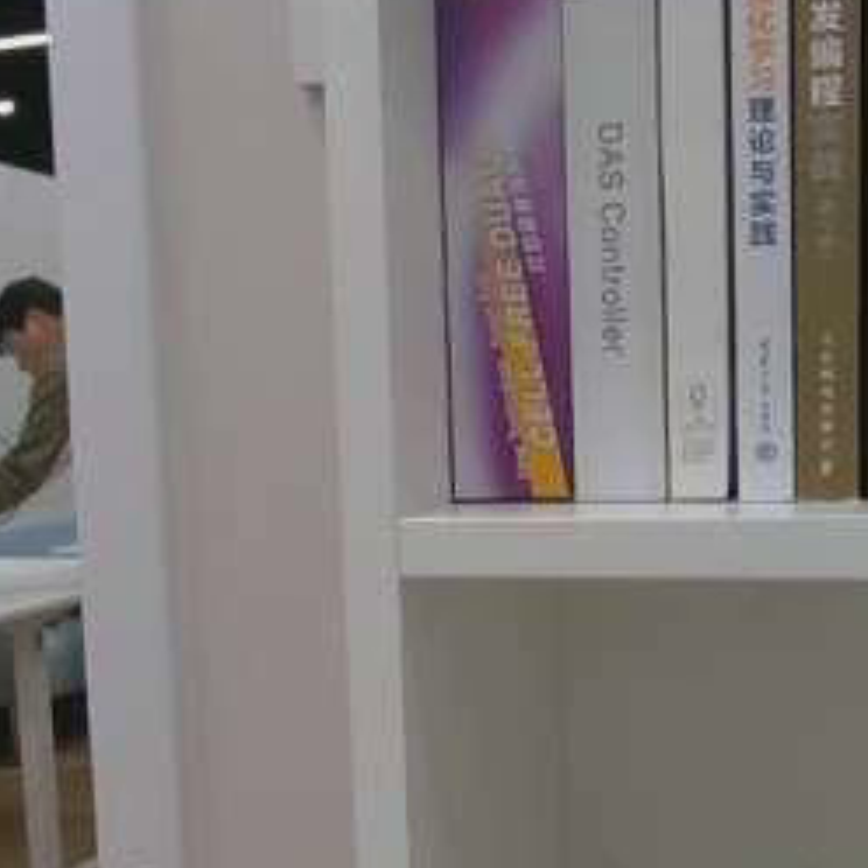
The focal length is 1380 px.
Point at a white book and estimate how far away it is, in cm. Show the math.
Position in the image: (614, 236)
Edges: (568, 240), (659, 237)
Size in pixels = √((659 − 568)² + (240 − 237)²) = 91 px
Physical size ≈ 3.0 cm
Depth = focal length × physical size ÷ size in pixels = 1380 × 3.0 ÷ 91 = 45.5 cm
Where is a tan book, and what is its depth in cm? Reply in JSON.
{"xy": [827, 113], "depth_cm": 42.0}
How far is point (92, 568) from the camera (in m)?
0.73
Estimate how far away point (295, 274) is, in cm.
68.7
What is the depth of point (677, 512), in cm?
42.5
